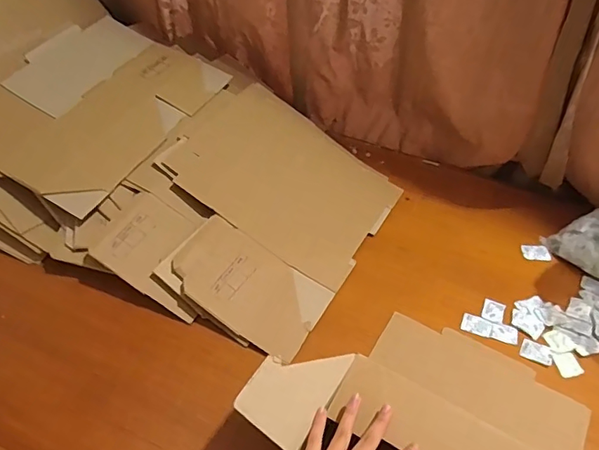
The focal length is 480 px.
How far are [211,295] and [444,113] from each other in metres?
0.520

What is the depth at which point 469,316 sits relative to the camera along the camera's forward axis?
27.36 inches

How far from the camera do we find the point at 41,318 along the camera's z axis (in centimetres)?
70.6

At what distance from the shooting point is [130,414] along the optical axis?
0.604 metres

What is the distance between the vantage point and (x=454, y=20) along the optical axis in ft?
2.392

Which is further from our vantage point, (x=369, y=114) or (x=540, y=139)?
(x=369, y=114)

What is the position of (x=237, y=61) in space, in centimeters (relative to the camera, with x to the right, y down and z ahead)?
(-13.4, -35.3, 104.0)

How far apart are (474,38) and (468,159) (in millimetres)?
236

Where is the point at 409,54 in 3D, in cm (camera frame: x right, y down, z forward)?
(18.8, -29.0, 81.9)

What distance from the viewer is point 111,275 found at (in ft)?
2.395

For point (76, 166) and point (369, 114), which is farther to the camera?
point (369, 114)

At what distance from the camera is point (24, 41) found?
3.228 feet

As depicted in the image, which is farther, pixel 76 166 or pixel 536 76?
pixel 76 166

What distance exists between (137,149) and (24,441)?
50.5 cm

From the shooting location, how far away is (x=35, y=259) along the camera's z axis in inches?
29.92

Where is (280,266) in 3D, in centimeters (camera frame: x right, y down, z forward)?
(-2.9, 6.4, 73.2)

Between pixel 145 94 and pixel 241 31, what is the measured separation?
250 millimetres

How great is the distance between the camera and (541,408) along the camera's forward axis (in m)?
0.606

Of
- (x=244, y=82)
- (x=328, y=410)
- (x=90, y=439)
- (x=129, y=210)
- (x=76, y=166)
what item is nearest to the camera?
(x=328, y=410)

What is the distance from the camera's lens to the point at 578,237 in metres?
0.740

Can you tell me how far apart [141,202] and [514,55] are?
1.988 feet

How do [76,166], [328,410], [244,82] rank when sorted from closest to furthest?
[328,410], [76,166], [244,82]

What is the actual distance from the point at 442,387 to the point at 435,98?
493 millimetres
